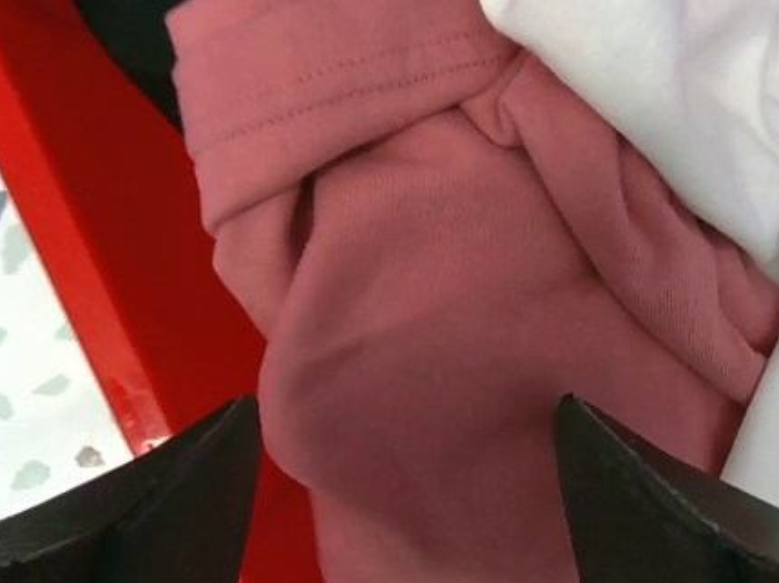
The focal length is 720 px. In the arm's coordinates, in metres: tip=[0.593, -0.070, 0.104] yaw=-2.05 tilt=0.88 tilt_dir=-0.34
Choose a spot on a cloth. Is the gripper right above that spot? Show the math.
Cloth: pixel (453, 254)
Going straight down, the gripper lands at: (408, 413)
Gap right in the picture ≈ 0.009 m
Gap up in the picture ≈ 0.034 m
Picture right, in the arm's axes = (cos(yaw), sin(yaw)) = (cos(-2.05), sin(-2.05)) = (-0.461, -0.887)
Picture up, in the arm's axes = (-sin(yaw), cos(yaw)) = (0.887, -0.461)
Move = gap right × picture right + gap up × picture up = 0.009 × (-0.461, -0.887) + 0.034 × (0.887, -0.461) = (0.026, -0.024) m
Target = tip + move = (0.593, -0.070) + (0.026, -0.024) = (0.619, -0.094) m
Distance to move = √(0.026² + (-0.024)²) = 0.035 m
Lined up (within 0.02 m)? 0.035 ≥ 0.02, so no
